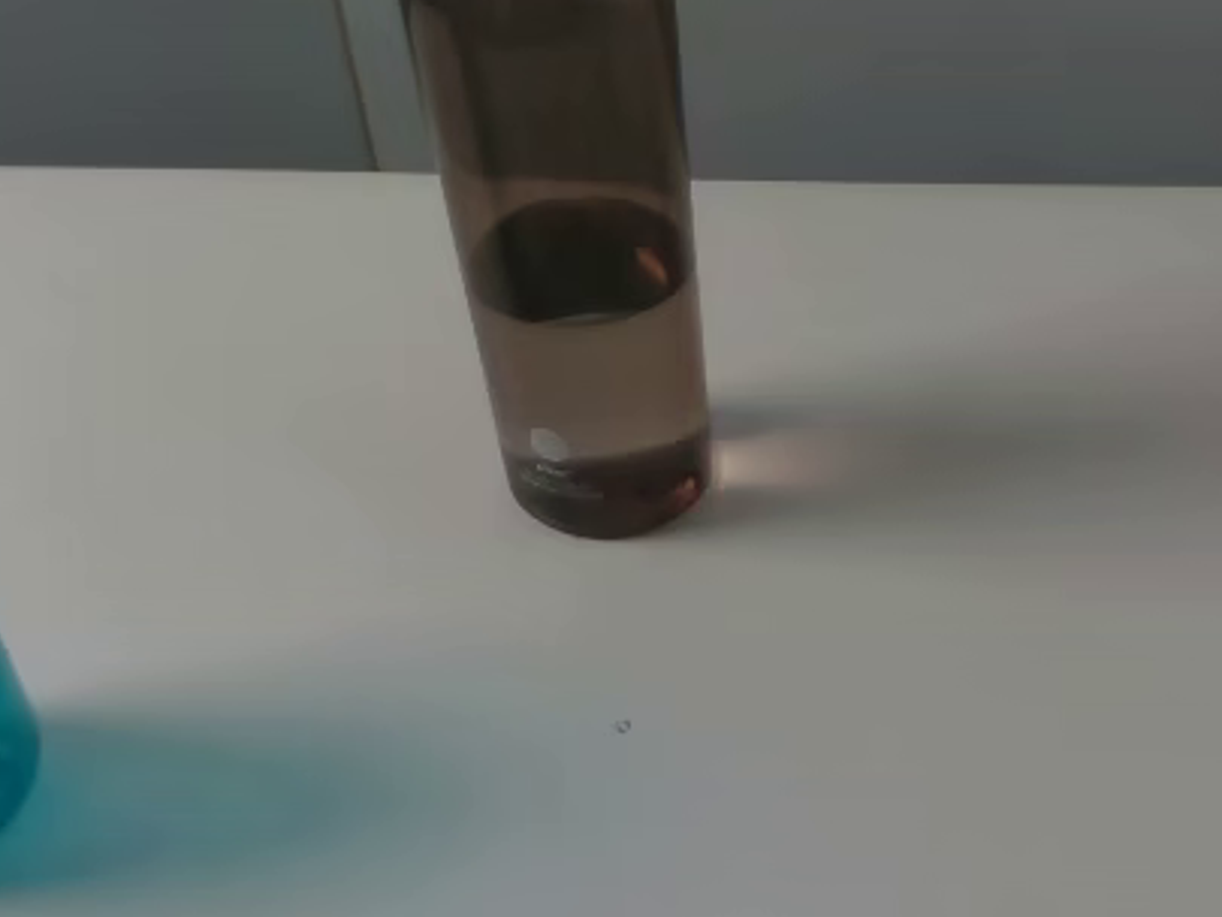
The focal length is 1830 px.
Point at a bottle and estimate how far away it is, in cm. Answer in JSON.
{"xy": [544, 55], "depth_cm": 43.6}
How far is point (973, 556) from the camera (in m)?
0.544
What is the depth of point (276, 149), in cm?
82.5
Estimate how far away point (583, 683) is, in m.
0.507
